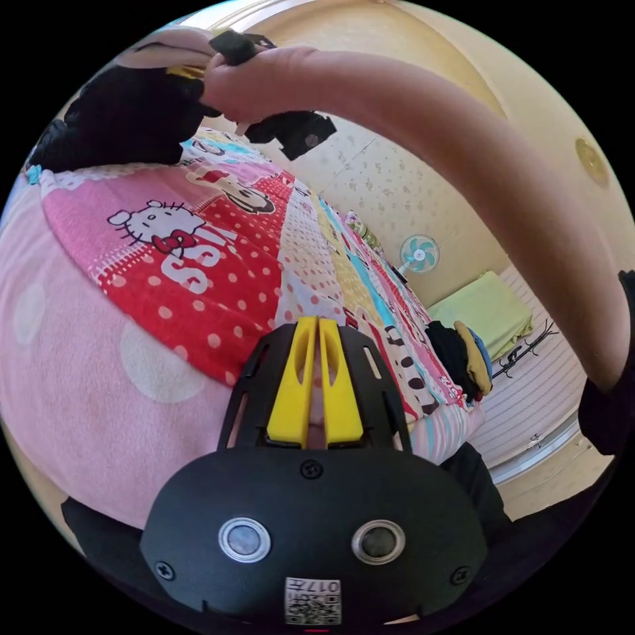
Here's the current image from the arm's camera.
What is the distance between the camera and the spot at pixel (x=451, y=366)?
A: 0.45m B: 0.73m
B: 0.73m
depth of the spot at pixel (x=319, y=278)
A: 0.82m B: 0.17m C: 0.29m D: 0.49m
C: 0.29m
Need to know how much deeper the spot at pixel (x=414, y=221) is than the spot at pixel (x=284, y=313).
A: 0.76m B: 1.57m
B: 1.57m
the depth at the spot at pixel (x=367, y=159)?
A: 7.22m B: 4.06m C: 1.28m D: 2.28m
C: 1.28m
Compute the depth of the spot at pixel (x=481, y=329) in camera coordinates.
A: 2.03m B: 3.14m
A: 2.03m
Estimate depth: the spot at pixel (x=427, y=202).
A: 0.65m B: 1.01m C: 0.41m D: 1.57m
D: 1.57m
